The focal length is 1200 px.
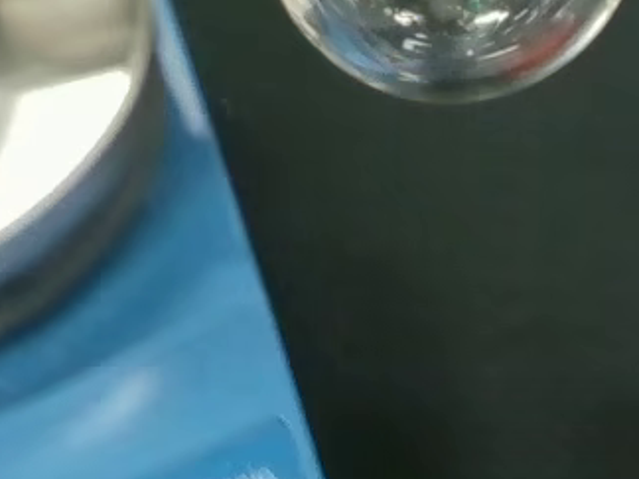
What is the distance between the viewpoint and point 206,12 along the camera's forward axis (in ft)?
1.300

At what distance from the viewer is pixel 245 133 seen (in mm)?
367

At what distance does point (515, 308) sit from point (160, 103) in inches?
4.51

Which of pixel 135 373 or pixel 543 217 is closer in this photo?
pixel 135 373

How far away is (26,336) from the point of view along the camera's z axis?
267mm

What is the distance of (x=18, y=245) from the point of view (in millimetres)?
251

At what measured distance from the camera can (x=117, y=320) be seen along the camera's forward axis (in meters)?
0.267

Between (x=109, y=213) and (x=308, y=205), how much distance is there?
92mm

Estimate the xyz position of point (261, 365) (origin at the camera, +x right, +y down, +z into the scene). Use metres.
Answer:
(-0.012, 0.027, 0.257)

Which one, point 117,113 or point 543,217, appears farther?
point 543,217

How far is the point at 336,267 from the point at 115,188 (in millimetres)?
89

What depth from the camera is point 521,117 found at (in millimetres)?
366

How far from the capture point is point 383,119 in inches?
14.47

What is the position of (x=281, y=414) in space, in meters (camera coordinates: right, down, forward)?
(-0.008, 0.037, 0.252)

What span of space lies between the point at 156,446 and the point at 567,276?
0.446 feet

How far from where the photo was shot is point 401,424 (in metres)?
0.311

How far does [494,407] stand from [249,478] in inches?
3.52

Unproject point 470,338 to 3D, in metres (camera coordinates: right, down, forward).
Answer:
(0.041, 0.027, 0.325)

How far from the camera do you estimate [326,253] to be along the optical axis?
34.2cm

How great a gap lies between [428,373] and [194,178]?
0.084 metres
